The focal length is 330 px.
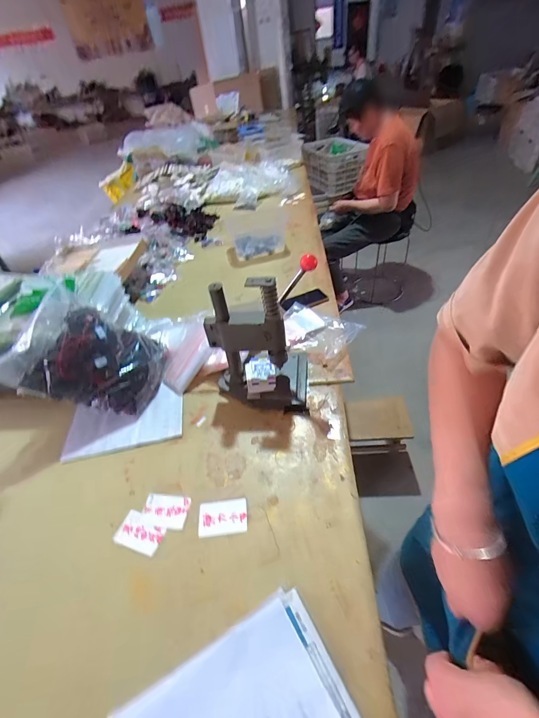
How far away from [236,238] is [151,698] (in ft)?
5.108

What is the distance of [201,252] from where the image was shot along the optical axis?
1516mm

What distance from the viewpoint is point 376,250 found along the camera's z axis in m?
2.665

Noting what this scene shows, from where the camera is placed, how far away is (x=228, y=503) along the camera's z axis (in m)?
0.646

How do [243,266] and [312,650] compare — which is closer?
[312,650]

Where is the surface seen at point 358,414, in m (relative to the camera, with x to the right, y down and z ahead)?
(0.371, 0.231, 1.391)

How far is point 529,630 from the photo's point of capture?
0.359 metres

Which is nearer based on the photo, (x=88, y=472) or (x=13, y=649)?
(x=13, y=649)

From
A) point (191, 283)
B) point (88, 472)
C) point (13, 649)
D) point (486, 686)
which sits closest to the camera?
point (486, 686)

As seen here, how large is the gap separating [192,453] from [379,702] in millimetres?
501

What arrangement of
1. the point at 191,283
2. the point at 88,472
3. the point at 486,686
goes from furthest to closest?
1. the point at 191,283
2. the point at 88,472
3. the point at 486,686

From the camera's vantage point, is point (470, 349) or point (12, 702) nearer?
point (470, 349)

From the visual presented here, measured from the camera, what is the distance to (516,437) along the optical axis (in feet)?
0.858

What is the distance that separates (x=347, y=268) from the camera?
269.9 cm

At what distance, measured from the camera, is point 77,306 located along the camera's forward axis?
2.656 ft

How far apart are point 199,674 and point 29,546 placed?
40.0cm

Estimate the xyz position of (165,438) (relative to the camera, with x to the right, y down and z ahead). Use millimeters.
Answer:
(-243, 187, 780)

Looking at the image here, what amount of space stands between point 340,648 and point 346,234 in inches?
80.92

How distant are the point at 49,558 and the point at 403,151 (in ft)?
6.941

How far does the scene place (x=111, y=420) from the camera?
81.9cm

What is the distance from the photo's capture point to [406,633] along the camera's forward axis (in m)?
1.026

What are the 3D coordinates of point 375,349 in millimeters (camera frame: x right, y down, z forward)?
(743, -64, 2334)

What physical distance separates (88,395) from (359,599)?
2.242 feet
